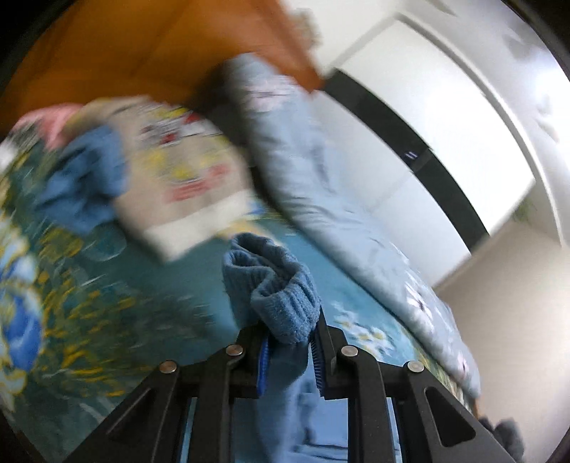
1. What's the range from the camera to the spot at (307, 65)? Reply in plain English.
I'd estimate 88.8 centimetres.
2. Which has the larger depth value, the spot at (171, 321) or the spot at (393, 341)? Reply in plain English.
The spot at (393, 341) lies farther out.
3. How far is the spot at (382, 265) from where the picture was taken? Reply in plain English.
It's about 72.2 centimetres away.
4. Need depth of the spot at (193, 140) from the camera. Reply in plain English.
The spot at (193, 140) sits about 32.4 centimetres away.
